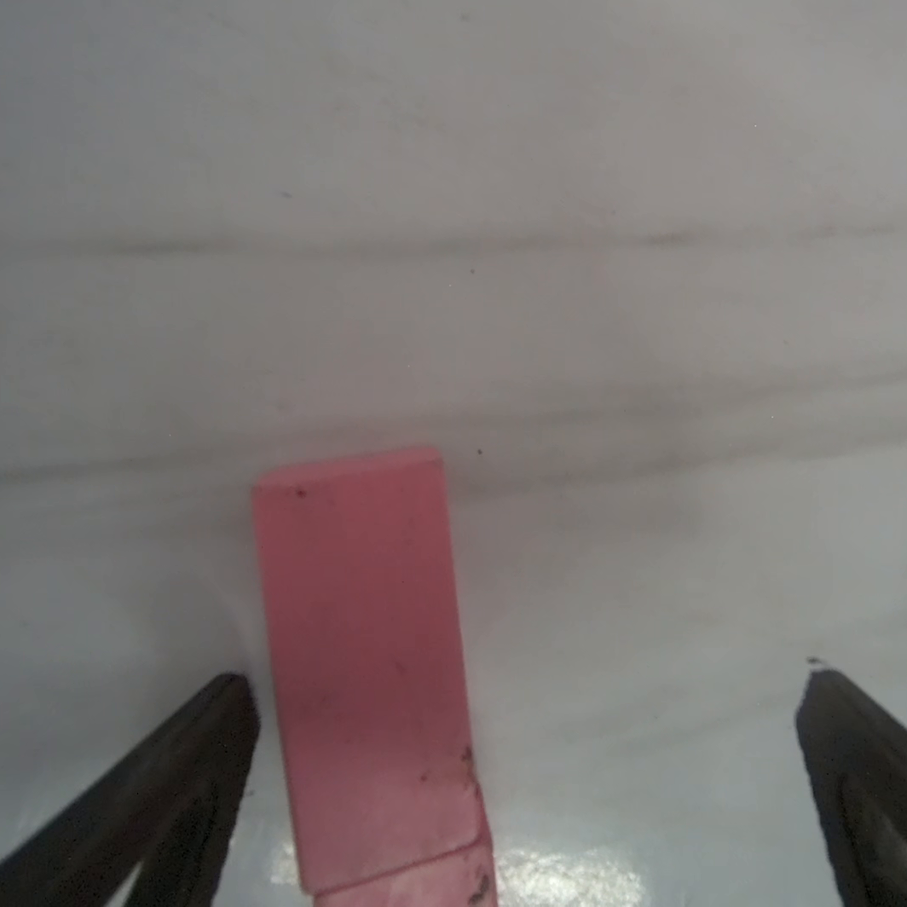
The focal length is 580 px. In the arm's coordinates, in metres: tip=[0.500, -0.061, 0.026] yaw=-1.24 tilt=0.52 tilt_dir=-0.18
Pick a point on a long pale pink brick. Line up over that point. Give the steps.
Long pale pink brick: pixel (363, 636)
Going straight down, the gripper lands at: (510, 664)
Offset right in the picture: about -0.027 m
Offset up in the picture: about 0.014 m
Picture right, in the arm's axes = (cos(yaw), sin(yaw)) = (cos(-1.24), sin(-1.24)) = (0.325, -0.946)
Picture up, in the arm's axes = (-sin(yaw), cos(yaw)) = (0.946, 0.325)
Move = offset right * picture right + offset up * picture up = -0.027 * (0.325, -0.946) + 0.014 * (0.946, 0.325) = (0.004, 0.030) m
Target = tip + move = (0.500, -0.061) + (0.004, 0.030) = (0.504, -0.031) m
Distance to move = sqrt(0.004^2 + 0.030^2) = 0.030 m
Lined up before the move (within 0.02 m)? 0.030 >= 0.02, so no
